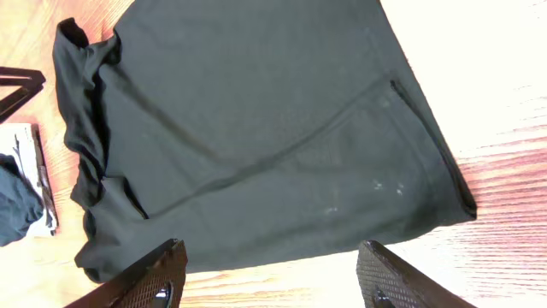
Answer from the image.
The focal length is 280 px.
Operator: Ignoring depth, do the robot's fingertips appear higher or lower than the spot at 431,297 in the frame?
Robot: higher
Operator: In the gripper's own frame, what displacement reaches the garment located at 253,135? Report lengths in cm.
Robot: 2.0 left / 3.2 down / 19.7 forward
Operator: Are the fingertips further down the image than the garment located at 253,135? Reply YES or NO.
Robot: YES
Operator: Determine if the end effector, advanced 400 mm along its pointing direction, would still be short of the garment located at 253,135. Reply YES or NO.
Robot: NO
